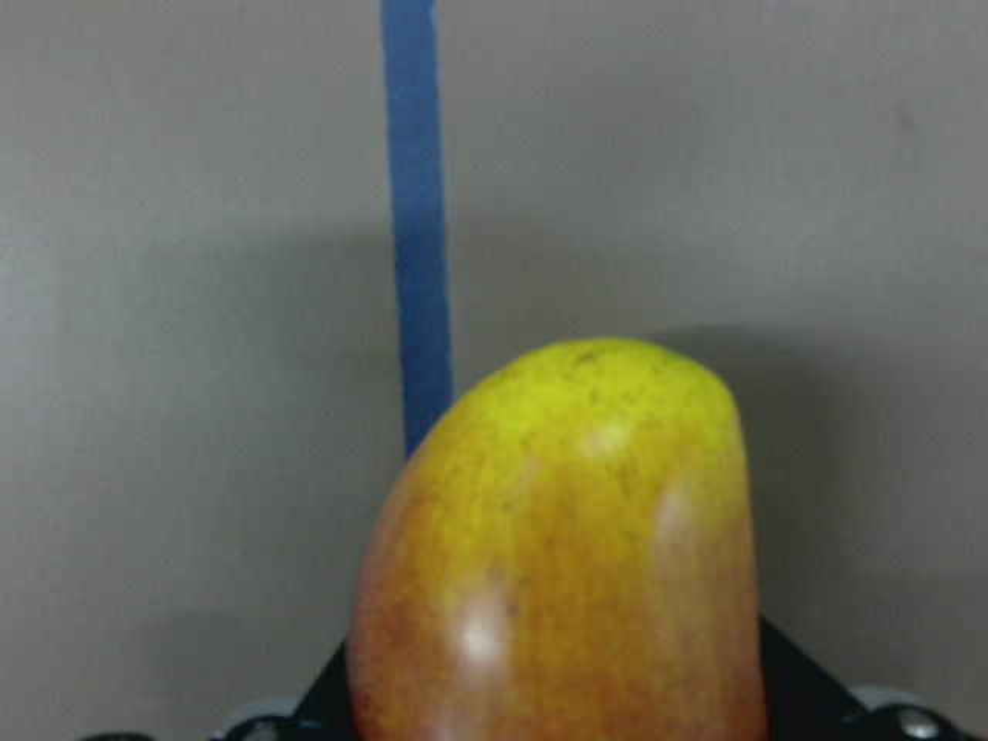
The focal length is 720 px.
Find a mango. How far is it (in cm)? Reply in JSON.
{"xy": [562, 541], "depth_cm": 9.2}
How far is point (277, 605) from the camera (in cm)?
14.4
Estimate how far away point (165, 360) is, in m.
0.139
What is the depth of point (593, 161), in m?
0.134
